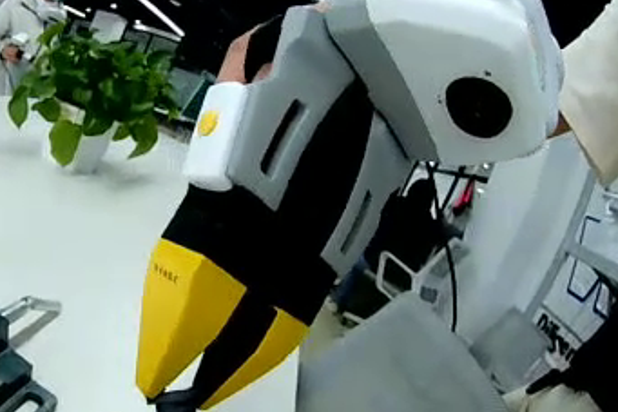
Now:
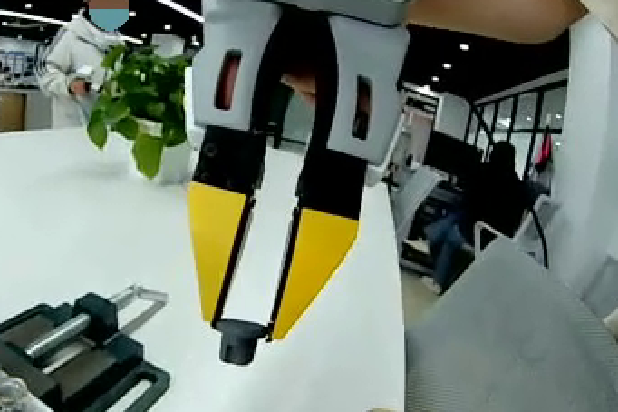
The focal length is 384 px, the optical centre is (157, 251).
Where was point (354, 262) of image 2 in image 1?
hidden
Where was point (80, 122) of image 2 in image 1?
[4, 92]
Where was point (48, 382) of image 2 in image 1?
out of view
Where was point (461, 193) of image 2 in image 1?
hidden
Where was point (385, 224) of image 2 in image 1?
hidden
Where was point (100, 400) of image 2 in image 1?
out of view
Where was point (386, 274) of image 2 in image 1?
hidden
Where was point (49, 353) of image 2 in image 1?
out of view
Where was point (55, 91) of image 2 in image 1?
out of view
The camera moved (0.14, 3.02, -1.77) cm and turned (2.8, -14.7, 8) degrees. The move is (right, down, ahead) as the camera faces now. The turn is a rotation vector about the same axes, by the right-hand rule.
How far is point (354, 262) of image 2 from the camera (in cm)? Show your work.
Same point in image 1: hidden, so can't triangulate
Estimated depth ≈ 56.9 cm
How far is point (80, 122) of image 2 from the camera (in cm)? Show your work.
Same point in image 1: (4, 92)
Lens distortion: too large to triangulate
Estimated depth ≈ 151.8 cm
